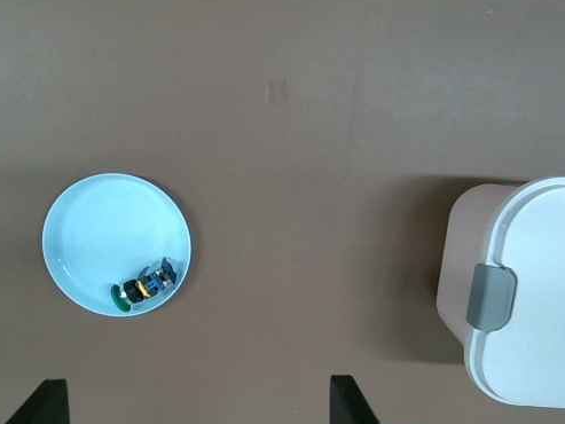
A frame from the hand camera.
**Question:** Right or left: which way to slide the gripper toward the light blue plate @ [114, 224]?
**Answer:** left

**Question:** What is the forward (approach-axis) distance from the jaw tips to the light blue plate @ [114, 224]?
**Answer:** ~16.1 inches

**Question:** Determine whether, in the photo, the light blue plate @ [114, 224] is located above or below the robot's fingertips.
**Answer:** above

